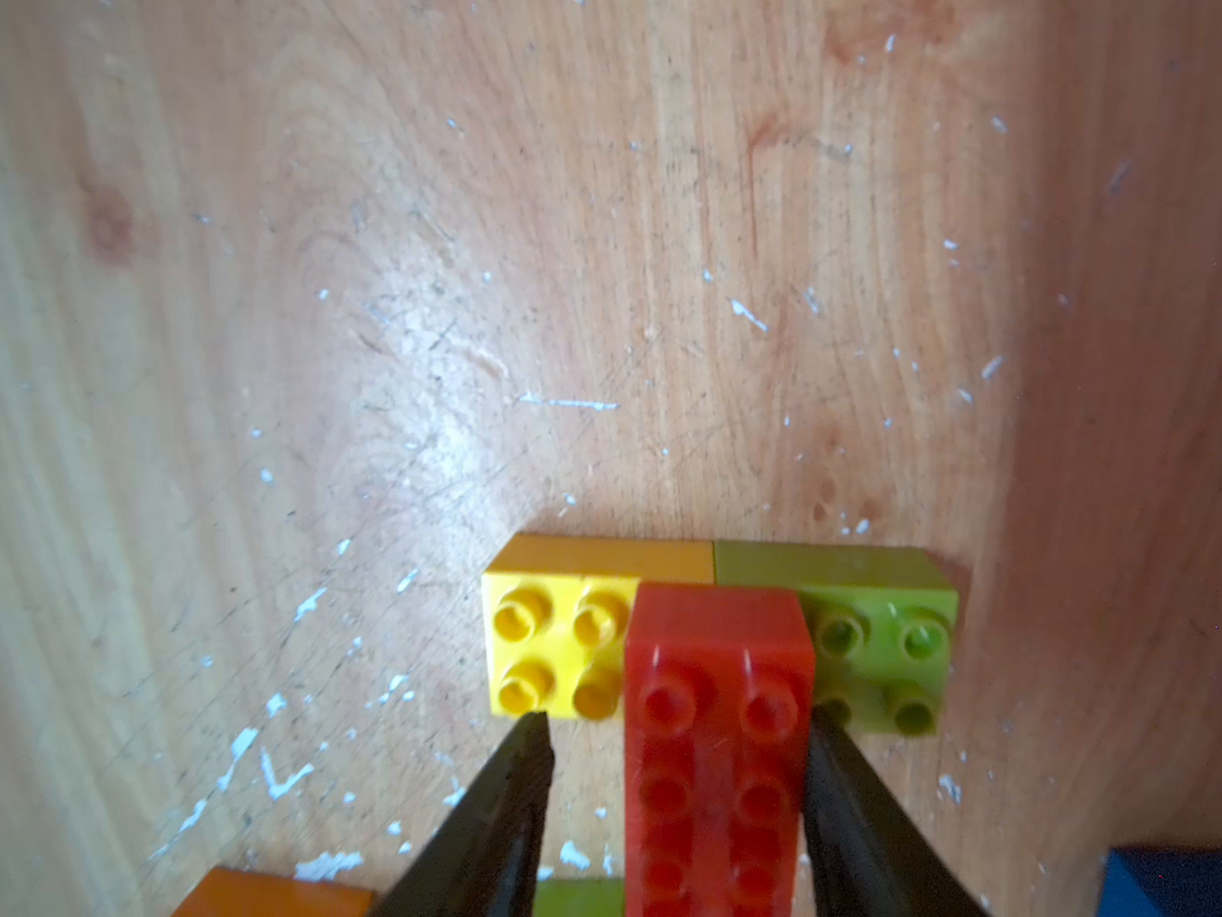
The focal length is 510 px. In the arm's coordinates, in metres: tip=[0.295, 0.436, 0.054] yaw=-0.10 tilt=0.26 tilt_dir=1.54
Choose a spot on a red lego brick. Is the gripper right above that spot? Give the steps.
Red lego brick: at (716, 746)
Spot straight below the gripper: (680, 741)
Error right in the image ≈ 0.007 m
Error up in the image ≈ 0.004 m
Image right, in the arm's axes = (cos(yaw), sin(yaw)) = (cos(-0.10), sin(-0.10)) = (0.995, -0.100)
Image up, in the arm's axes = (-sin(yaw), cos(yaw)) = (0.100, 0.995)
Move = error right * image right + error up * image up = 0.007 * (0.995, -0.100) + 0.004 * (0.100, 0.995) = (0.007, 0.003) m
New position = tip + move = (0.295, 0.436) + (0.007, 0.003) = (0.302, 0.439) m
Distance to move = sqrt(0.007^2 + 0.003^2) = 0.008 m
Lined up (within 0.02 m)? 0.008 < 0.02, so yes
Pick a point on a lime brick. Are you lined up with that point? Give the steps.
Lime brick: at (884, 652)
Spot straight below the gripper: (680, 741)
Error right in the image ≈ 0.041 m
Error up in the image ≈ 0.009 m
Image right, in the arm's axes = (cos(yaw), sin(yaw)) = (cos(-0.10), sin(-0.10)) = (0.995, -0.100)
Image up, in the arm's axes = (-sin(yaw), cos(yaw)) = (0.100, 0.995)
Move = error right * image right + error up * image up = 0.041 * (0.995, -0.100) + 0.009 * (0.100, 0.995) = (0.042, 0.005) m
New position = tip + move = (0.295, 0.436) + (0.042, 0.005) = (0.337, 0.441) m
Distance to move = sqrt(0.042^2 + 0.005^2) = 0.042 m
Lined up (within 0.02 m)? 0.042 >= 0.02, so no
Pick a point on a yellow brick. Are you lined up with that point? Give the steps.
Yellow brick: at (557, 652)
Spot straight below the gripper: (680, 741)
Error right in the image ≈ -0.026 m
Error up in the image ≈ 0.007 m
Image right, in the arm's axes = (cos(yaw), sin(yaw)) = (cos(-0.10), sin(-0.10)) = (0.995, -0.100)
Image up, in the arm's axes = (-sin(yaw), cos(yaw)) = (0.100, 0.995)
Move = error right * image right + error up * image up = -0.026 * (0.995, -0.100) + 0.007 * (0.100, 0.995) = (-0.025, 0.010) m
New position = tip + move = (0.295, 0.436) + (-0.025, 0.010) = (0.270, 0.446) m
Distance to move = sqrt((-0.025)^2 + 0.010^2) = 0.027 m
Lined up (within 0.02 m)? 0.027 >= 0.02, so no
